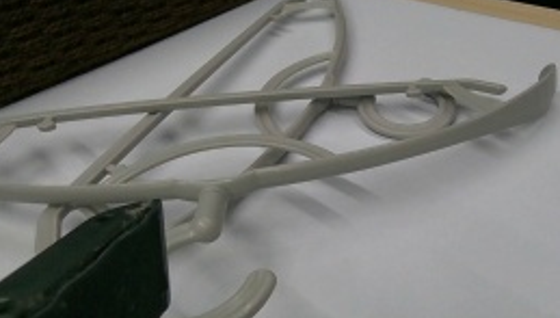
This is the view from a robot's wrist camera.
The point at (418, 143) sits 242mm from the camera.
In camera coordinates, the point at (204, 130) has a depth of 329mm.
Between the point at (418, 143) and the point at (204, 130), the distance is 151mm.
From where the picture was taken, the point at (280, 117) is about 325mm away.
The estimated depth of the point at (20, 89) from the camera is 398mm.
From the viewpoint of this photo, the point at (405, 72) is 347mm away.
